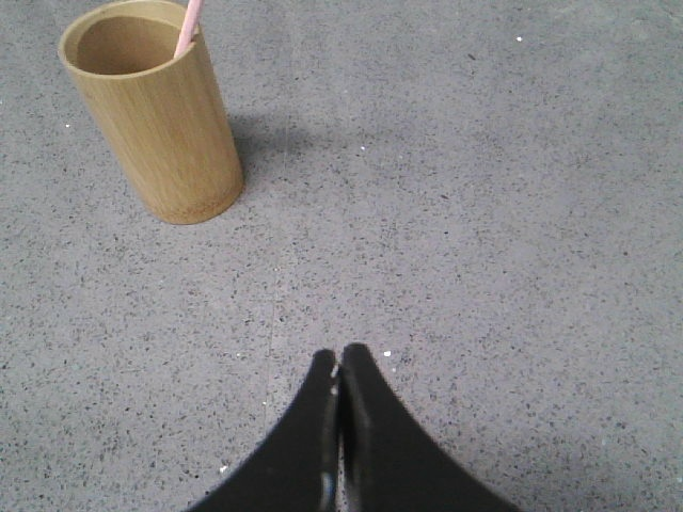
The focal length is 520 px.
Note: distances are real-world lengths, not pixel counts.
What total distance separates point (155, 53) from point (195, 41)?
0.209 feet

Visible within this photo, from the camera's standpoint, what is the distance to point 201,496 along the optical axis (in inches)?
10.94

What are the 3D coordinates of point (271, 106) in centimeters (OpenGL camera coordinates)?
(-5.8, 12.1, -46.2)

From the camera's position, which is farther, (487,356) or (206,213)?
(206,213)

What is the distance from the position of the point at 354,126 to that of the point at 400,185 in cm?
7.6

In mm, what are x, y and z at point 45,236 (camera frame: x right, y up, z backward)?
(-213, 5, -386)

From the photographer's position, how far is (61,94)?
485 mm

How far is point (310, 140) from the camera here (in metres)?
0.43

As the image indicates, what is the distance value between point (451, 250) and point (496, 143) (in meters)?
0.11

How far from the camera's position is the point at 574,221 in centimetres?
37.3

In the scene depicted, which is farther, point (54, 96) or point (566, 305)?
point (54, 96)

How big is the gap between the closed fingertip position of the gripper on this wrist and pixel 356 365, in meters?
0.02

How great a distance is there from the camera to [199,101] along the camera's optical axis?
0.31 metres

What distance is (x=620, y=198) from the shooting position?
0.38 metres

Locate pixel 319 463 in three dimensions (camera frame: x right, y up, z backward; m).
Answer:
(-0.002, -0.030, -0.071)

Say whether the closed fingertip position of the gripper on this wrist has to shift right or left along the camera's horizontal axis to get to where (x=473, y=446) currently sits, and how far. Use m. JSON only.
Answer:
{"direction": "right", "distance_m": 0.070}

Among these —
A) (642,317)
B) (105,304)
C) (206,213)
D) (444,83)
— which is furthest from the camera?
(444,83)

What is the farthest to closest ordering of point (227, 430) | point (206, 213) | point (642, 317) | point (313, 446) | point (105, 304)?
1. point (206, 213)
2. point (105, 304)
3. point (642, 317)
4. point (227, 430)
5. point (313, 446)

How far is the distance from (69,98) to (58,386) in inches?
11.07

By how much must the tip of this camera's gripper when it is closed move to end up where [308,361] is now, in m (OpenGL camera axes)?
(-0.021, -0.039, -0.203)

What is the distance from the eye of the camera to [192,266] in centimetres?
36.4

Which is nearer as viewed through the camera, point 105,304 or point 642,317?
point 642,317

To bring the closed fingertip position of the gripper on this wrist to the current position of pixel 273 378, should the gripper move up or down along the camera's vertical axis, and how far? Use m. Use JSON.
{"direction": "down", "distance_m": 0.048}

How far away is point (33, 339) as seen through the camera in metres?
0.34

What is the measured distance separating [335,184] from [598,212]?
0.624ft

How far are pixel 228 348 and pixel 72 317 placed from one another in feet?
0.35

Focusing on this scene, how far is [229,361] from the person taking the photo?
32.2cm
